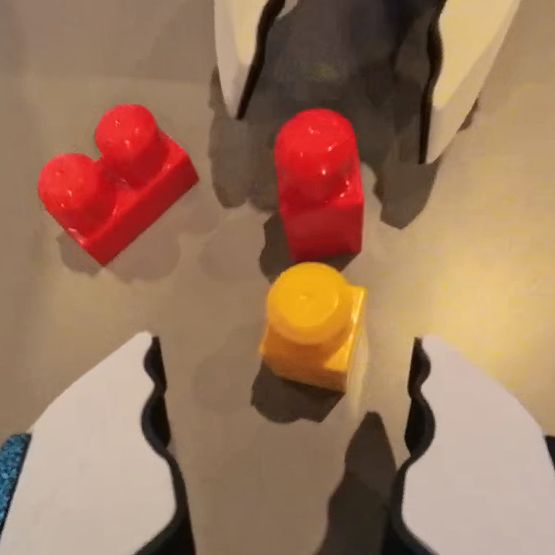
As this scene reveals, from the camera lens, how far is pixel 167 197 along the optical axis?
0.228 meters

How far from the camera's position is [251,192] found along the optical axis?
231 millimetres

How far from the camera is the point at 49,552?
6.1 cm

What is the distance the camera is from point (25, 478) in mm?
74

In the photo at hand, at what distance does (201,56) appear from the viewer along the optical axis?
0.271 meters

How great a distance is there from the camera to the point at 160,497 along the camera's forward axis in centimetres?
7.1

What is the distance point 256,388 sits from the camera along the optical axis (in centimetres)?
18.9

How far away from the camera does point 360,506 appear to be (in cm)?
16.2
